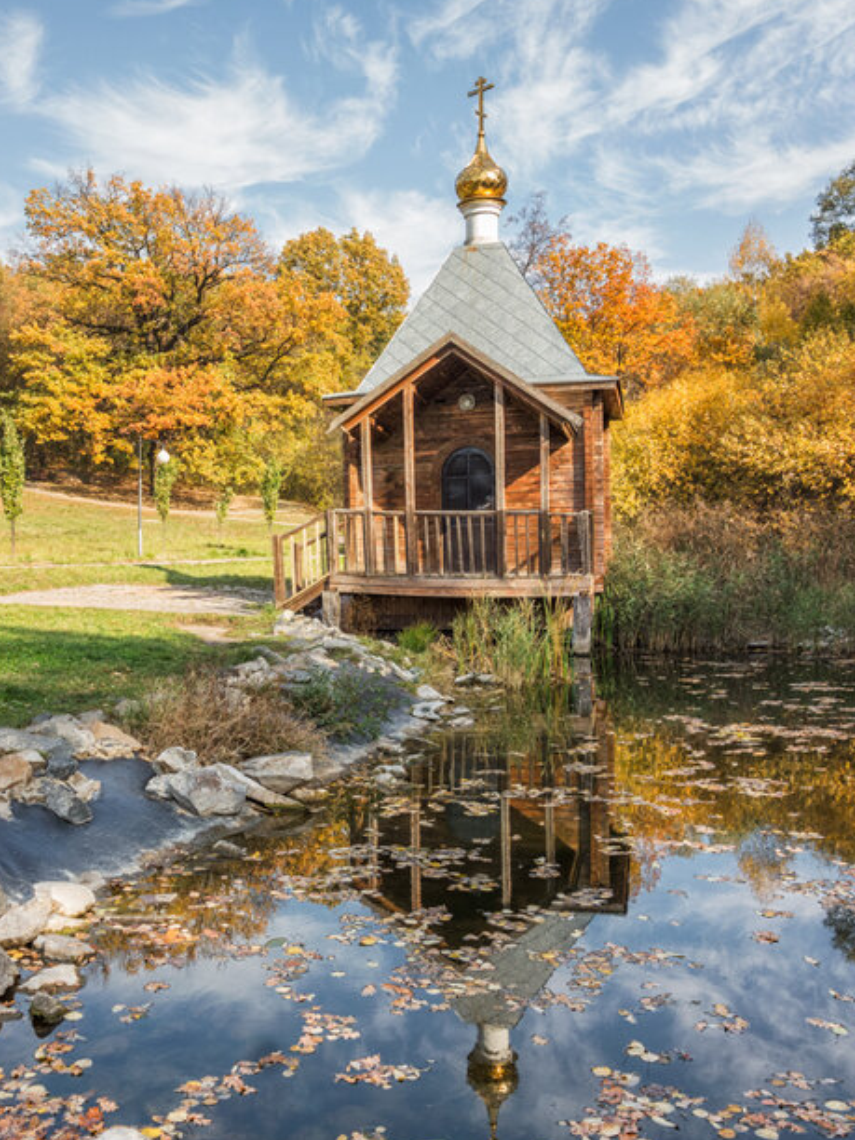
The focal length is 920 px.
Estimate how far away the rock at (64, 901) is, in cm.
560.5
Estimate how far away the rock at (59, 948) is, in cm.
508.2
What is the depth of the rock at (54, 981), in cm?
474.6
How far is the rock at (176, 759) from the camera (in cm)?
761.7
